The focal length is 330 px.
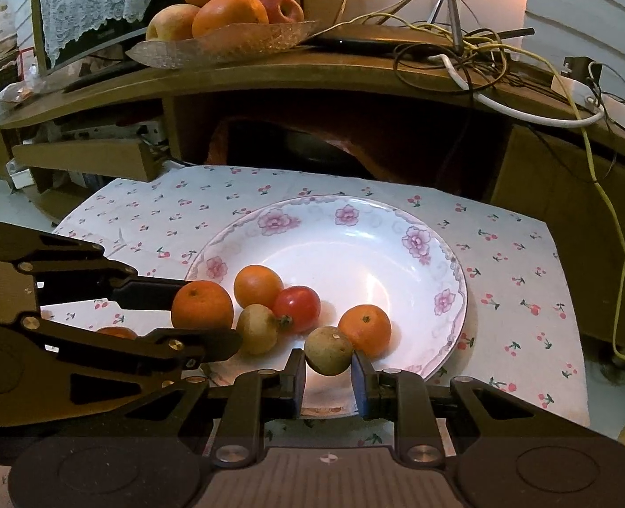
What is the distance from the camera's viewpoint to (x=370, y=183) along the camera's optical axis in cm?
34.4

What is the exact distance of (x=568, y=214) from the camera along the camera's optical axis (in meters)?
0.270

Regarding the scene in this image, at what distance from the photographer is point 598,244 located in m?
0.262

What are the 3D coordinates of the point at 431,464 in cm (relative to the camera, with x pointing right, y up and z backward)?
(2.1, -3.7, -4.7)

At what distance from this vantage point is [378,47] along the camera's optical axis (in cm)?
34.0

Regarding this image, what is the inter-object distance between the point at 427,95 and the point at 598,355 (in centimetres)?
59.4

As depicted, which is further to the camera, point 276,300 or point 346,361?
point 276,300

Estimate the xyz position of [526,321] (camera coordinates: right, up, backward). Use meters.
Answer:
(0.158, -0.047, -0.200)

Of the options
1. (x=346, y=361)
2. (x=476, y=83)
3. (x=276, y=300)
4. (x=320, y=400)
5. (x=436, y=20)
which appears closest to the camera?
(x=346, y=361)

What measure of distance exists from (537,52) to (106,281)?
0.677 metres

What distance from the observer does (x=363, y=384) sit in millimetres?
106

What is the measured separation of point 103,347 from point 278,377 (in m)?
0.063

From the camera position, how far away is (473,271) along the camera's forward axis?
0.794ft

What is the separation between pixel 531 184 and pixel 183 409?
35.1 cm

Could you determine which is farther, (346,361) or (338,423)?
(338,423)

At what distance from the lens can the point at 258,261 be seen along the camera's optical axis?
0.832ft

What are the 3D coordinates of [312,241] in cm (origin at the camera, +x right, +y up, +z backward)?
(0.0, 1.0, -26.6)

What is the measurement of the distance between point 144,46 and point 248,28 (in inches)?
5.03

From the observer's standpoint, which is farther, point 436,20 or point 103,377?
point 436,20

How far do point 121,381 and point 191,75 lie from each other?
0.338 meters

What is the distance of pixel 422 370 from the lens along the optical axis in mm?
150

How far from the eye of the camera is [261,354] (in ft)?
0.625

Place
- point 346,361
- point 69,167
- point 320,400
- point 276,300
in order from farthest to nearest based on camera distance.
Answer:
point 69,167 > point 276,300 > point 320,400 > point 346,361
